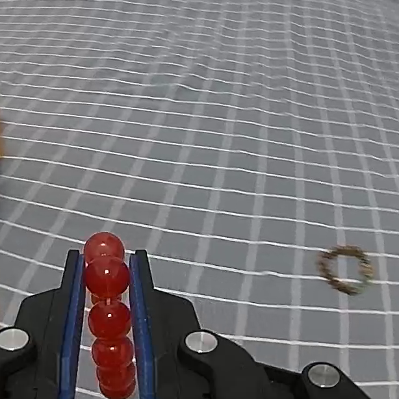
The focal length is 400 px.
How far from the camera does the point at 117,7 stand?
0.833m

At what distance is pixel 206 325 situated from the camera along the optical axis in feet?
1.105

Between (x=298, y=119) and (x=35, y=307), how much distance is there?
1.836ft

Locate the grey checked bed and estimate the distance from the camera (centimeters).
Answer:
[231,133], 55.2 centimeters

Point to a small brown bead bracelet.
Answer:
(346, 270)

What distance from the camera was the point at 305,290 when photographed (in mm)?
372

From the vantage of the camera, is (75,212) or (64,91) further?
(64,91)

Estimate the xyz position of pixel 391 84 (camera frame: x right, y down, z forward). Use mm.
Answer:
(392, -212, 706)

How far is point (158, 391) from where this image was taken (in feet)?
0.237

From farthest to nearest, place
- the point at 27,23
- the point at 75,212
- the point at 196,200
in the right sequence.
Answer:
1. the point at 27,23
2. the point at 196,200
3. the point at 75,212

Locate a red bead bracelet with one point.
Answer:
[108, 321]

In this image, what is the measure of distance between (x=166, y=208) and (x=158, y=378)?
36.2 centimetres

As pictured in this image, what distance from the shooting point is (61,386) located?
69mm

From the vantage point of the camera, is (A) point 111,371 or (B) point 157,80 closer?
(A) point 111,371

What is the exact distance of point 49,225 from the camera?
0.396 m

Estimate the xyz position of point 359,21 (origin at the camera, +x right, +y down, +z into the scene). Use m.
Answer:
(0.403, -0.403, 0.838)

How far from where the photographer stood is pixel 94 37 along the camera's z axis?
74.5cm

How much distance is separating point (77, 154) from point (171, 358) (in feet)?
1.445

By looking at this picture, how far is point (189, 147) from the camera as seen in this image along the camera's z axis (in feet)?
1.706

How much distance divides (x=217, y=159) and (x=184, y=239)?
13.9 centimetres
